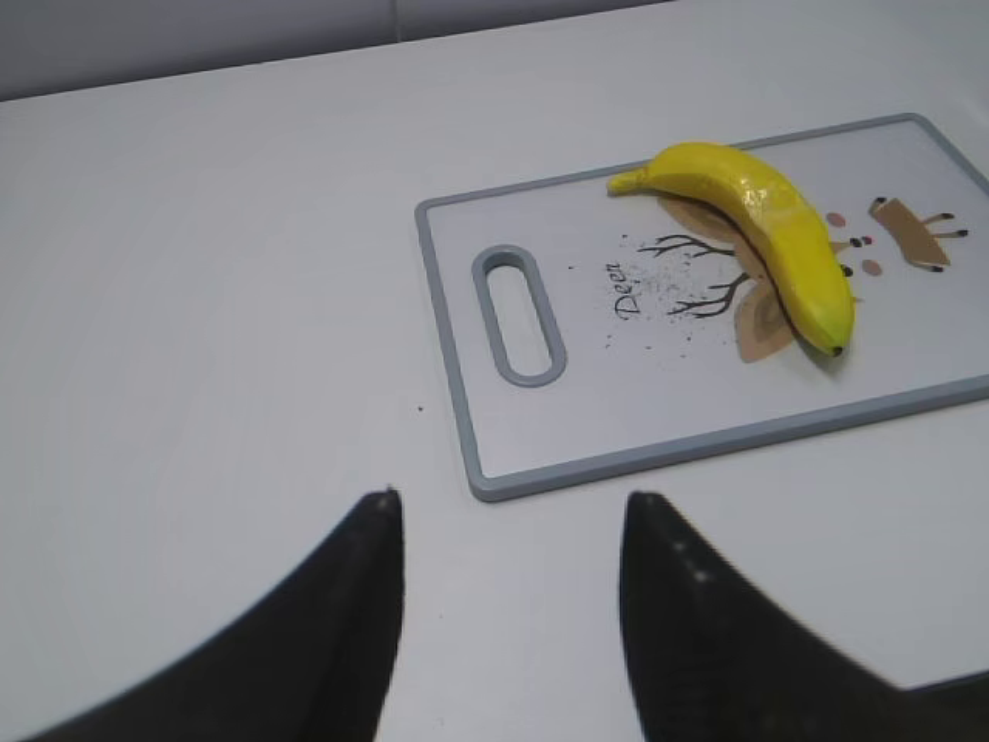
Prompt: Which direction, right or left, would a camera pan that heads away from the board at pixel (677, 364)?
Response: Left.

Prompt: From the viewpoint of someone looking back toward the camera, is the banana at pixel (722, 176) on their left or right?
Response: Left.

